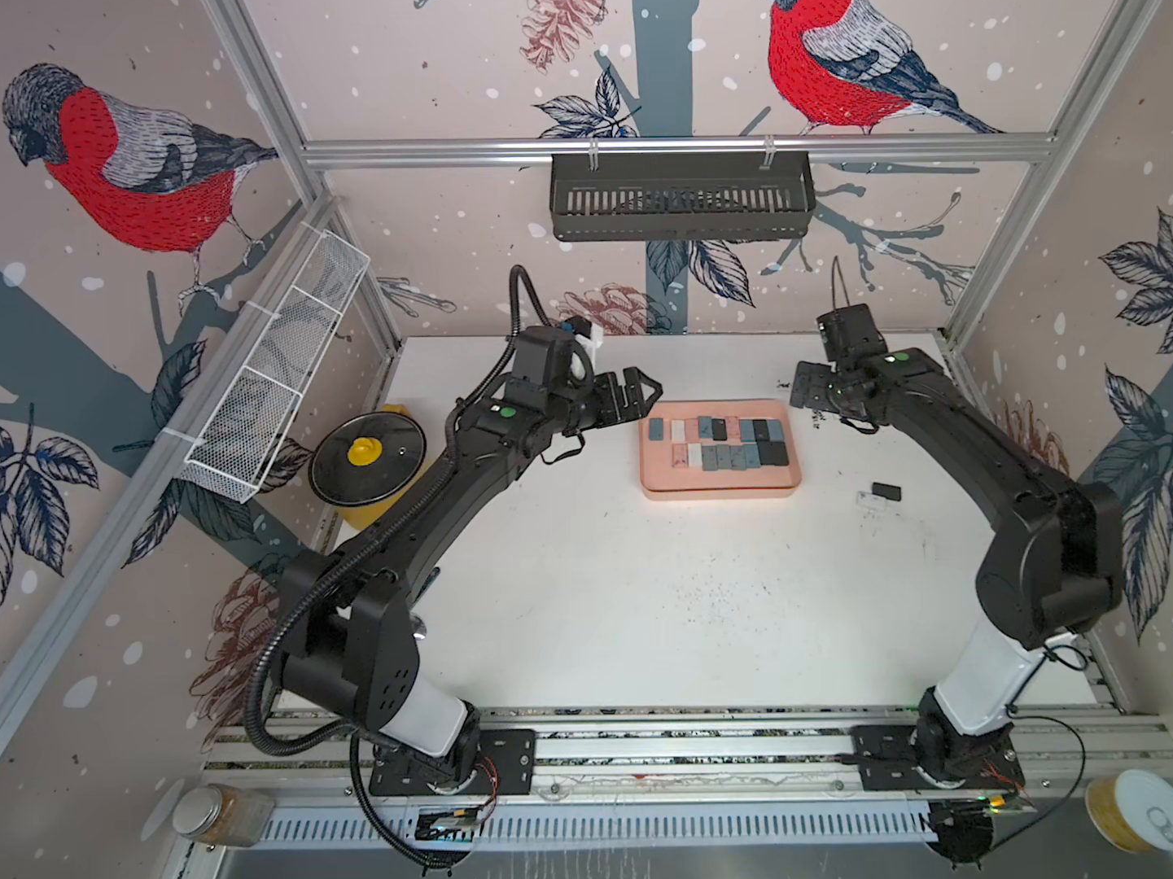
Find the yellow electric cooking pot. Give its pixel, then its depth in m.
(361, 461), 0.882 m
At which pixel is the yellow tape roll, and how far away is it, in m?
(1134, 811), 0.670 m
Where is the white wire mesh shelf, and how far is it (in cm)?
(238, 447), 80.1 cm
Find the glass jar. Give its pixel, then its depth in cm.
(230, 814), 65.4 cm
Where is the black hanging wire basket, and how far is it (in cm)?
(613, 201), 107.8 cm
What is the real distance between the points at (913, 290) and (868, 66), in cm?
47.4
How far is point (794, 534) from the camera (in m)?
0.948
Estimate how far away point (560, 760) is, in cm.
75.9
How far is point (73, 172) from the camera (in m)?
0.601
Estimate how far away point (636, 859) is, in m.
0.687
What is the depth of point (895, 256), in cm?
113.9
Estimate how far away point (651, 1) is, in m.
0.819
